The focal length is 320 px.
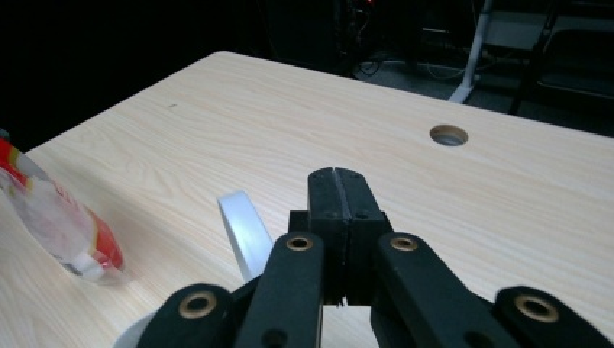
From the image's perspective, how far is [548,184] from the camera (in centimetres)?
34.9

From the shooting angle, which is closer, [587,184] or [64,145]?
[587,184]

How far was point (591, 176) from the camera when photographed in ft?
1.155

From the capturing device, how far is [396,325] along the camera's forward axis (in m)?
0.070

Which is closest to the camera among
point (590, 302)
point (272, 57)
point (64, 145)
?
point (590, 302)

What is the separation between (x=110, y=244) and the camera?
296 millimetres

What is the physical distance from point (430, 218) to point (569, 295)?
0.127 m

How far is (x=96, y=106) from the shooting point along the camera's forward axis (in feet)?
3.800

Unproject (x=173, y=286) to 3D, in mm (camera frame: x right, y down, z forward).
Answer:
(-130, 110, 305)

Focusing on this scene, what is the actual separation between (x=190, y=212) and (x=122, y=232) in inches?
3.10

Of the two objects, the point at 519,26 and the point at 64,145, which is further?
the point at 519,26

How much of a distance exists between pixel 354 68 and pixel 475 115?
146.4cm

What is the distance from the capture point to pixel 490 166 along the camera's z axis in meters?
0.378

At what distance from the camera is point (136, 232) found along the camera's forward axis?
14.08 inches

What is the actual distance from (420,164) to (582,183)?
0.172 metres

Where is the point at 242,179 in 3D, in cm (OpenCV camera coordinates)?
(-8.2, 0.7, 40.5)

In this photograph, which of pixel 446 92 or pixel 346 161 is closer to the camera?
pixel 346 161

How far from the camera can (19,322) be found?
0.293 metres

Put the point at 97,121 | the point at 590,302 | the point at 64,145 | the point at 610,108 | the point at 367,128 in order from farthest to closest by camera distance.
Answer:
the point at 610,108
the point at 97,121
the point at 64,145
the point at 367,128
the point at 590,302

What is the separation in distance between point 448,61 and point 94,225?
1.981 meters

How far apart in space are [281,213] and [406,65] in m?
1.756

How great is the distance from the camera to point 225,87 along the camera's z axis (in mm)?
589

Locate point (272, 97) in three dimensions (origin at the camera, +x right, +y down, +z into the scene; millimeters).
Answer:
(-58, -131, 543)
